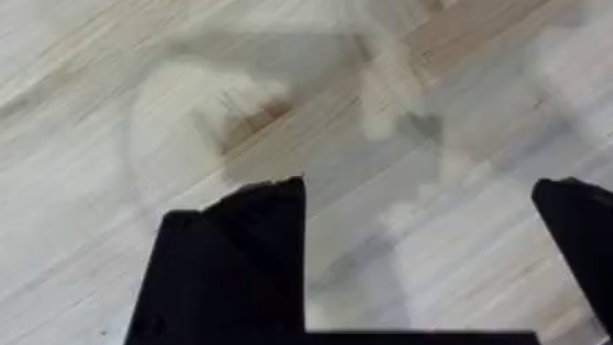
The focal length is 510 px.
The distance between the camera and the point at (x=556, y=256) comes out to 49 cm.
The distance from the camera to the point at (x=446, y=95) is 46 cm.
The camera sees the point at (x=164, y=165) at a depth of 45 cm.
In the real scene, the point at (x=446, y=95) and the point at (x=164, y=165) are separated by 26 cm, point to point.
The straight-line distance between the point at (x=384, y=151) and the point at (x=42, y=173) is 30 cm.
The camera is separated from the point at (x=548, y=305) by 50 cm.
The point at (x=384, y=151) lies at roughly 46 cm from the camera.
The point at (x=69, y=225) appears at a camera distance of 45 cm.
